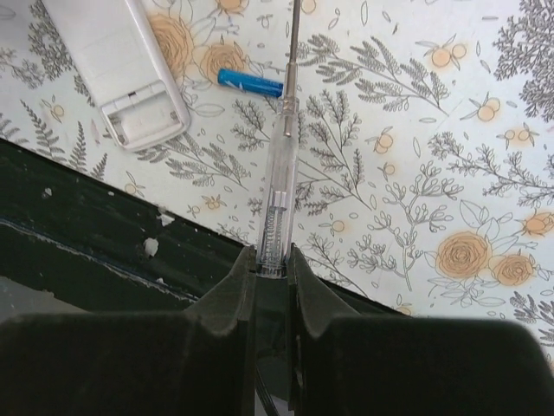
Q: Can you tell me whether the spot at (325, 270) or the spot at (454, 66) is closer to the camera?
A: the spot at (454, 66)
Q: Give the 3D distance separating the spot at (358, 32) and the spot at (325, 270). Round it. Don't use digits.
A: seventeen centimetres
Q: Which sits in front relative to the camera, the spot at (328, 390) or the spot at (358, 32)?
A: the spot at (328, 390)
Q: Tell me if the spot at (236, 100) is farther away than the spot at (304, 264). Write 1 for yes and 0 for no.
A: 1
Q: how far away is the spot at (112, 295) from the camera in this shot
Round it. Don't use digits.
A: twenty-nine centimetres
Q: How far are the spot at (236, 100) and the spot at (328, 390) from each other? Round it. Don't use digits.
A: twenty-one centimetres
